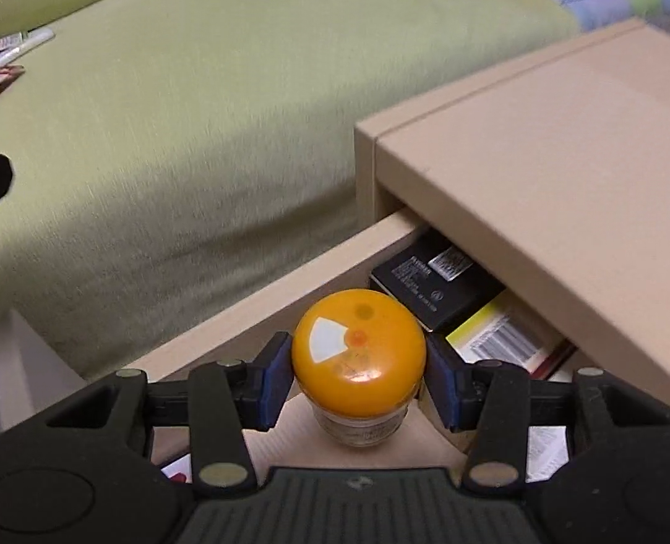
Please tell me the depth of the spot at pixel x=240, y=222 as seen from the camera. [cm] Maybe 40.2 centimeters.
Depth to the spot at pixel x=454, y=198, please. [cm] That's 18.7 centimeters.
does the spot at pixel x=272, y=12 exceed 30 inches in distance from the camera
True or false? False.
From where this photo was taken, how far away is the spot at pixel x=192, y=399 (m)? 0.084 meters from the camera.
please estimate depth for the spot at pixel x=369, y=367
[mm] Approximately 123 millimeters.
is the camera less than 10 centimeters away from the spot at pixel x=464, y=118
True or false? False.
